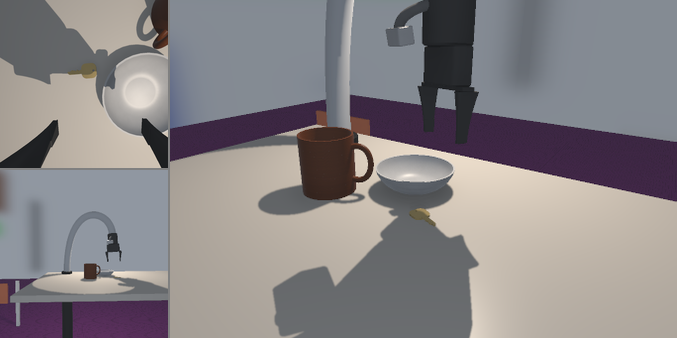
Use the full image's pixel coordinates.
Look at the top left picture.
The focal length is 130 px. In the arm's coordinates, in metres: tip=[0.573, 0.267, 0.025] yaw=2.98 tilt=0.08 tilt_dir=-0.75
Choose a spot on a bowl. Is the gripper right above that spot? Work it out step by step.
Bowl: pixel (146, 93)
Spot straight below the gripper: (103, 98)
Gap right in the image ≈ 0.080 m
Gap up in the image ≈ 0.011 m
Image right, in the arm's axes = (cos(yaw), sin(yaw)) = (cos(2.98), sin(2.98)) = (-0.987, 0.161)
Image up, in the arm's axes = (-sin(yaw), cos(yaw)) = (-0.161, -0.987)
Move = gap right · image right + gap up · image up = 0.080 · (-0.987, 0.161) + 0.011 · (-0.161, -0.987) = (-0.081, 0.002) m
Target = tip + move = (0.573, 0.267) + (-0.081, 0.002) = (0.492, 0.269) m
Distance to move = √((-0.081)² + 0.002²) = 0.081 m
Lined up (within 0.02 m)? 0.081 ≥ 0.02, so no
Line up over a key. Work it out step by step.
Key: pixel (86, 71)
Spot straight below the gripper: (103, 98)
Gap right in the image ≈ -0.031 m
Gap up in the image ≈ 0.054 m
Image right, in the arm's axes = (cos(yaw), sin(yaw)) = (cos(2.98), sin(2.98)) = (-0.987, 0.161)
Image up, in the arm's axes = (-sin(yaw), cos(yaw)) = (-0.161, -0.987)
Move = gap right · image right + gap up · image up = -0.031 · (-0.987, 0.161) + 0.054 · (-0.161, -0.987) = (0.022, -0.058) m
Target = tip + move = (0.573, 0.267) + (0.022, -0.058) = (0.595, 0.209) m
Distance to move = √(0.022² + (-0.058)²) = 0.062 m
Lined up already (within 0.02 m)? 0.062 ≥ 0.02, so no
